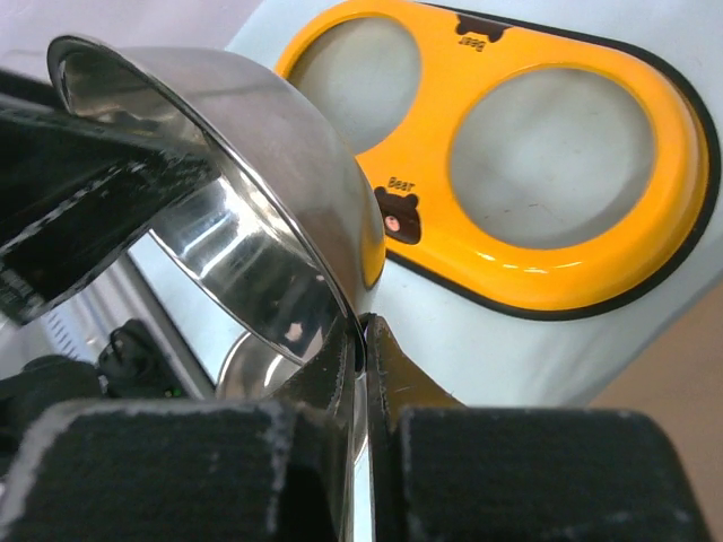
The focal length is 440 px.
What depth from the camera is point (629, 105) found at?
31.8cm

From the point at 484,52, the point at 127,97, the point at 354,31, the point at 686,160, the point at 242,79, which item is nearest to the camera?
the point at 242,79

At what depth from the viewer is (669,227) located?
274mm

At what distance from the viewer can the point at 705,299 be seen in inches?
10.16

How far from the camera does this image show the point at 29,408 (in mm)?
299

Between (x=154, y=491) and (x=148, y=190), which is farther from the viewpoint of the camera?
(x=148, y=190)

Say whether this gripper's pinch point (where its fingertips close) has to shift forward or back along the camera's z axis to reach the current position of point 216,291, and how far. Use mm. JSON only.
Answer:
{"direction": "forward", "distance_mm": 51}

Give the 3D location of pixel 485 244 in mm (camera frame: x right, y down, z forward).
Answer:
(81, -20, 300)

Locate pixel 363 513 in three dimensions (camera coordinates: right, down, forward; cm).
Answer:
(-0.1, 6.1, 11.2)

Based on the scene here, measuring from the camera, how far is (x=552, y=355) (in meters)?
0.31

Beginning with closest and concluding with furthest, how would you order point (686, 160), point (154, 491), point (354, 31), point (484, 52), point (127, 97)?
point (154, 491), point (127, 97), point (686, 160), point (484, 52), point (354, 31)

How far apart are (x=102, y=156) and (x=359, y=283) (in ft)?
0.32

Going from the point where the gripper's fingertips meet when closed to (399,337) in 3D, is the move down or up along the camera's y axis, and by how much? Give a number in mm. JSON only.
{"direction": "down", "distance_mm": 34}

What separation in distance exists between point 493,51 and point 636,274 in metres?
0.18

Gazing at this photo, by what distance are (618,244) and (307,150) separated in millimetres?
227

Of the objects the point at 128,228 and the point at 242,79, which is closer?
the point at 242,79

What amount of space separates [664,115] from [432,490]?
0.32 metres

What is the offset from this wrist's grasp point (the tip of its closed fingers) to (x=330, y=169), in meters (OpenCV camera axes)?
(-0.009, -0.047, -0.021)

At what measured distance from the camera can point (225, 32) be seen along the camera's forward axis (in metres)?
0.50

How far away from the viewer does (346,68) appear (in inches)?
16.39

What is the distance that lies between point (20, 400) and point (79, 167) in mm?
244

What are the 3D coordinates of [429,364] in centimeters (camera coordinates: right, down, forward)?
(4.9, 7.0, 34.4)

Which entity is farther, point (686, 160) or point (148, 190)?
point (686, 160)

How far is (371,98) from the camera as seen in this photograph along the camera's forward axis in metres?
0.40

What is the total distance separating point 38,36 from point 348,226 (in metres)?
0.48

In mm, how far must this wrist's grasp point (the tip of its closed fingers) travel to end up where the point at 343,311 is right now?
29

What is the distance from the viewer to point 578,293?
29.6cm
